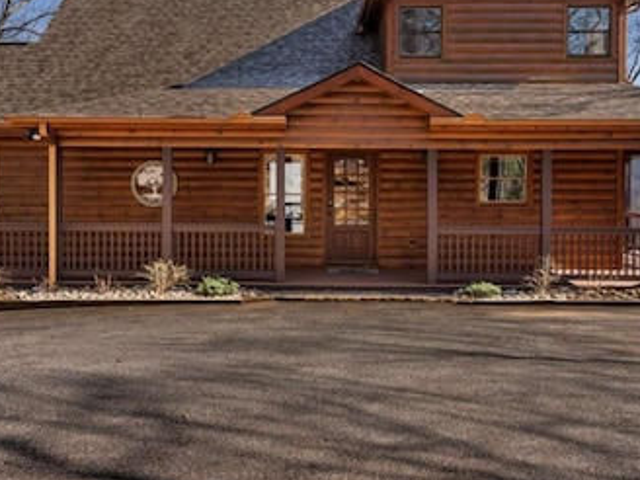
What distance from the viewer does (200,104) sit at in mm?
13084

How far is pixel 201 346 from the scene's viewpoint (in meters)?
8.68

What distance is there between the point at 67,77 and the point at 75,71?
30cm

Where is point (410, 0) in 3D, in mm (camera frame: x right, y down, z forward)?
(2067, -5455, 14859)

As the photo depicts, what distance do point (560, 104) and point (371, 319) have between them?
625 cm

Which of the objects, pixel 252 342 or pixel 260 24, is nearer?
pixel 252 342

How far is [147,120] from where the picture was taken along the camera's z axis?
1215cm

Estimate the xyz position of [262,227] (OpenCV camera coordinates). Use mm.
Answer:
(-1137, -267, 13104)

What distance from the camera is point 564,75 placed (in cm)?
1505

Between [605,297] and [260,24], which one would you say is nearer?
[605,297]

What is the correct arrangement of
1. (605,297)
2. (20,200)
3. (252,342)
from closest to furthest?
(252,342) → (605,297) → (20,200)

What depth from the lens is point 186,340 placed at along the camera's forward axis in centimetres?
904

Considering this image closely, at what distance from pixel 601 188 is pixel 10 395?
12.8 meters

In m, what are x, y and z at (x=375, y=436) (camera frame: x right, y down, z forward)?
(0.44, 1.57, 5.55)

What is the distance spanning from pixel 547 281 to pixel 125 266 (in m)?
8.34

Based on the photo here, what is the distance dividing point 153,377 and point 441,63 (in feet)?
35.0

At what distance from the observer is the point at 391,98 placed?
12.4 metres

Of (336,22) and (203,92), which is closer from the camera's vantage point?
(203,92)

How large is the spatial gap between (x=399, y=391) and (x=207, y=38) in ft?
40.4

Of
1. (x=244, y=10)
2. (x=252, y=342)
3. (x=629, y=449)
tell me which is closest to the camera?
(x=629, y=449)

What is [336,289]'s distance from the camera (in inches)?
500

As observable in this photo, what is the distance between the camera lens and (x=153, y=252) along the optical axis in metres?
13.9

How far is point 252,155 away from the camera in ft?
48.0
